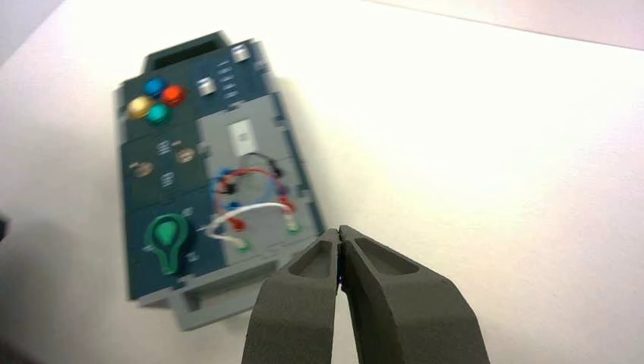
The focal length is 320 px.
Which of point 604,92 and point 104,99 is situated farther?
point 104,99

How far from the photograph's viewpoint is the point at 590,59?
0.485 meters

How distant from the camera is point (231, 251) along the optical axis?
1.105 feet

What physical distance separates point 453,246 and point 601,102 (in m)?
0.308

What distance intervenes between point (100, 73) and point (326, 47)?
41.9 cm

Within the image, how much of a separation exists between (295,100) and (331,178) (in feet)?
0.494

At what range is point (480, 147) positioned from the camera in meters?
0.447

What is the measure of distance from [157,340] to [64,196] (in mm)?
277

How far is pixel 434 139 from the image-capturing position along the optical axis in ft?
1.508

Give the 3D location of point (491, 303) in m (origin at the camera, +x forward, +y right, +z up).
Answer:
(0.367, 0.196, -0.142)

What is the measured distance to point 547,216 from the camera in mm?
399

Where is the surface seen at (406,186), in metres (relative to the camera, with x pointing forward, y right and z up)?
(0.436, 0.116, -0.009)

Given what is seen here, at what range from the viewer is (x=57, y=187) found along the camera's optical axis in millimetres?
500

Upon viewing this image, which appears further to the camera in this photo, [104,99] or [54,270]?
[104,99]

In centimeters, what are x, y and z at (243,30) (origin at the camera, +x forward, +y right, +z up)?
(59.4, -14.2, 27.7)

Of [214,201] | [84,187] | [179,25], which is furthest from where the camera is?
[179,25]

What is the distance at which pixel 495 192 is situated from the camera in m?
0.419

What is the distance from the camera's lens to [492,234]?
0.398 m

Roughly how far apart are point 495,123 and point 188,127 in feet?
1.381

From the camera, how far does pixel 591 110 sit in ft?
1.477

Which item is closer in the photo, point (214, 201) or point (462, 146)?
point (214, 201)

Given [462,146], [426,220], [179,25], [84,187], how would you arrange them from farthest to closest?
1. [179,25]
2. [84,187]
3. [462,146]
4. [426,220]

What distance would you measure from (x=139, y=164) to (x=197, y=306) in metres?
0.190
